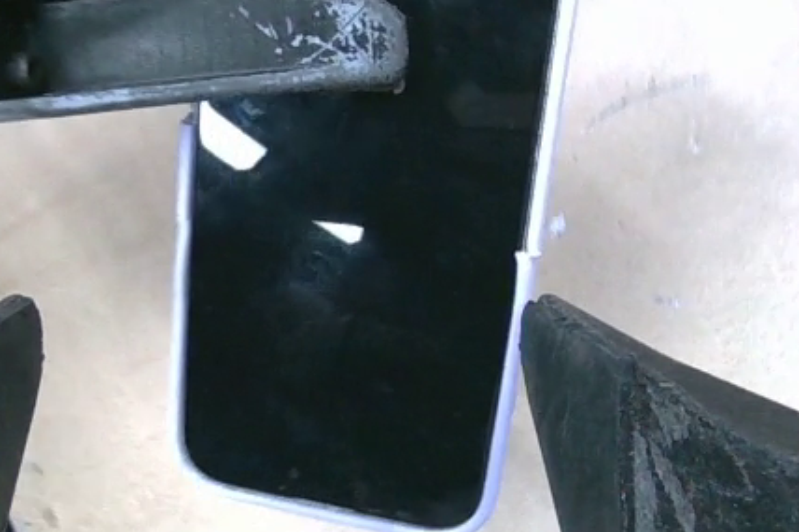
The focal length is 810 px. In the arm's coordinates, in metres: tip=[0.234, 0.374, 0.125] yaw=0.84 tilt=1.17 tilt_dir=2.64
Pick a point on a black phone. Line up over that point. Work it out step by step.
Black phone: at (359, 193)
Spot straight below the gripper: (341, 324)
Offset right in the picture ≈ 0.009 m
Offset up in the picture ≈ 0.026 m
Picture right, in the arm's axes = (cos(yaw), sin(yaw)) = (cos(0.84), sin(0.84)) = (0.667, 0.745)
Picture up, in the arm's axes = (-sin(yaw), cos(yaw)) = (-0.745, 0.667)
Move = offset right × picture right + offset up × picture up = 0.009 × (0.667, 0.745) + 0.026 × (-0.745, 0.667) = (-0.013, 0.024) m
New position = tip + move = (0.234, 0.374) + (-0.013, 0.024) = (0.221, 0.398) m
Length of the move = √((-0.013)² + 0.024²) = 0.027 m
Lined up already (within 0.02 m)? 0.027 ≥ 0.02, so no
